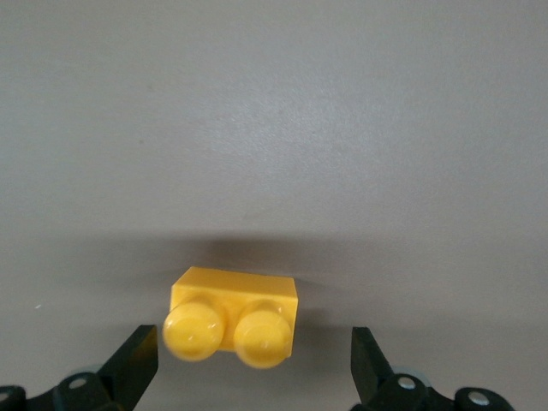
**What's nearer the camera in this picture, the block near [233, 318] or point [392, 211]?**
the block near [233, 318]

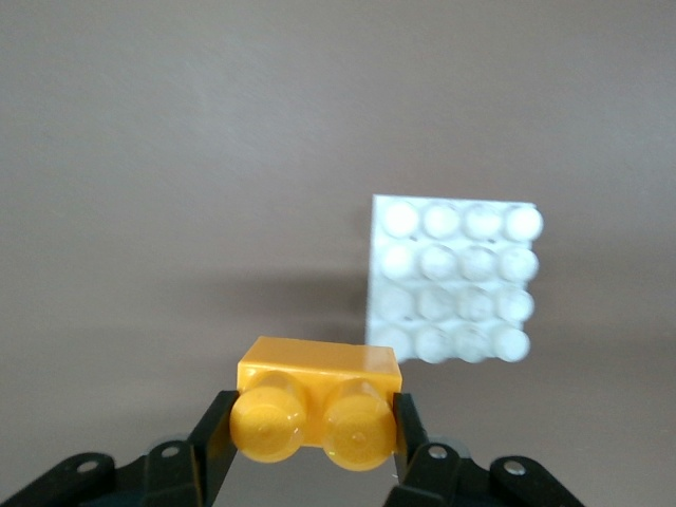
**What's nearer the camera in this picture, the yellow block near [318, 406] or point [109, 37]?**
the yellow block near [318, 406]

